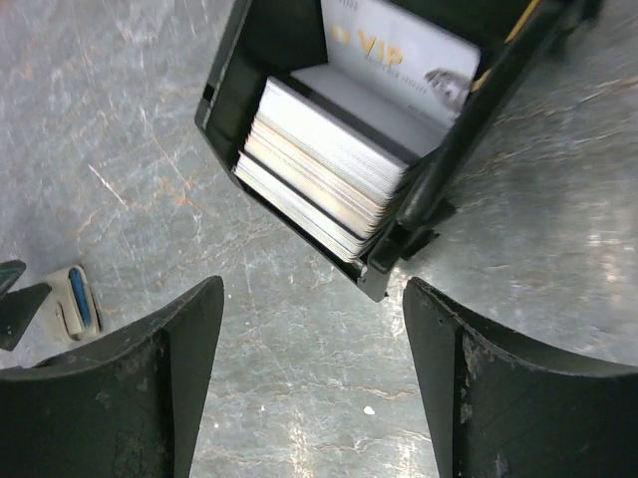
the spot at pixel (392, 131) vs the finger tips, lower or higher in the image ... higher
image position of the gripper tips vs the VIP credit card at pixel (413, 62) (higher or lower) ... lower
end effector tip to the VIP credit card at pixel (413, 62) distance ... 113 millimetres
